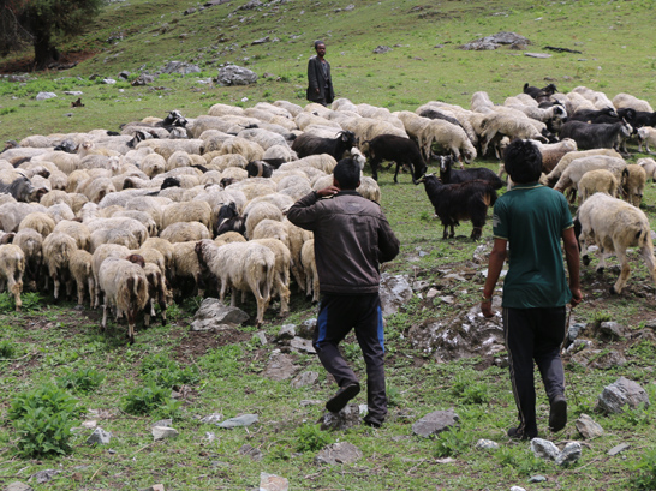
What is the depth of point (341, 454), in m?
5.160
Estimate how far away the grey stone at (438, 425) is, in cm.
543.4
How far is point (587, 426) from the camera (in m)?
4.984
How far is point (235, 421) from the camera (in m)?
5.914
